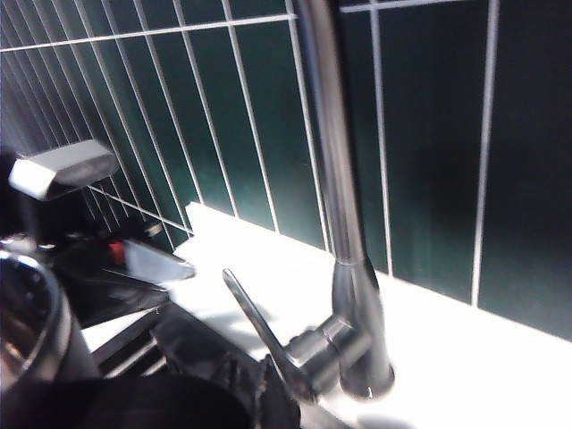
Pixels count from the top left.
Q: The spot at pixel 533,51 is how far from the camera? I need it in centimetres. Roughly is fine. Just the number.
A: 23
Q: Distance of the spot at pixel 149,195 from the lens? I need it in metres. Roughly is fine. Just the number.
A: 0.70
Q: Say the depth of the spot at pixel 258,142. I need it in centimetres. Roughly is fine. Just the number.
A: 44
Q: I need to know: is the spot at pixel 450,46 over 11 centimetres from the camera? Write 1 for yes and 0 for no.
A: 1
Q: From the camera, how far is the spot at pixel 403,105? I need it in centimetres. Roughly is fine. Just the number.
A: 30
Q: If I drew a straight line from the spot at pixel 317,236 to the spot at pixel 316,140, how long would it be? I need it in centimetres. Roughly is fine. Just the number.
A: 20
